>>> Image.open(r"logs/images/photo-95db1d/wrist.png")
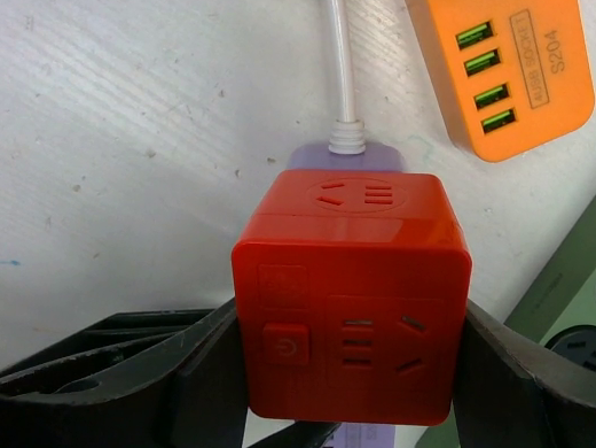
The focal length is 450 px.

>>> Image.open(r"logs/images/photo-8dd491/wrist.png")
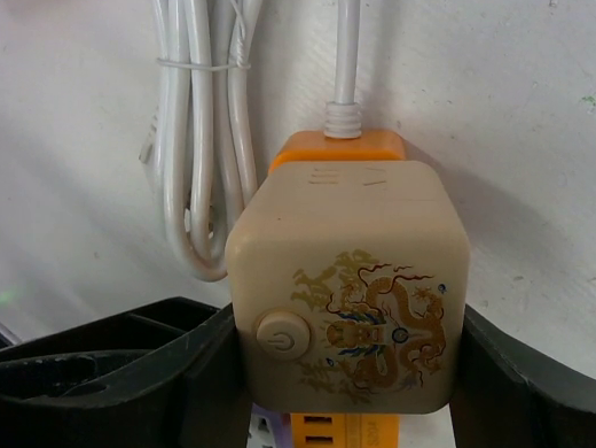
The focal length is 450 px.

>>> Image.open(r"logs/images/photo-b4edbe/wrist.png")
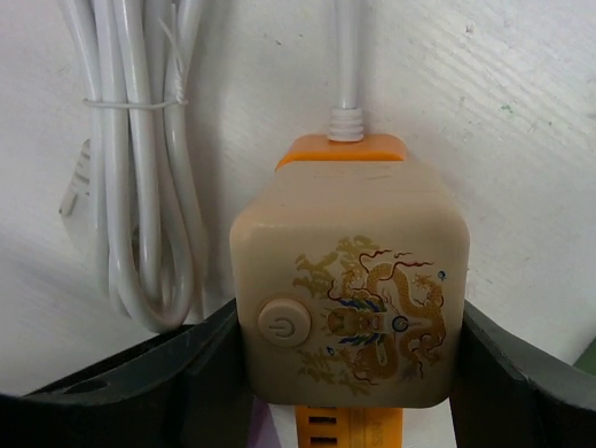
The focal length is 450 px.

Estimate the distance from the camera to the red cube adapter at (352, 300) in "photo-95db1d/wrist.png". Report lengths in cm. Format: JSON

{"result_cm": 11.3}

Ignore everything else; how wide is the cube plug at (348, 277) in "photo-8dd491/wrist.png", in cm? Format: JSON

{"result_cm": 5.6}

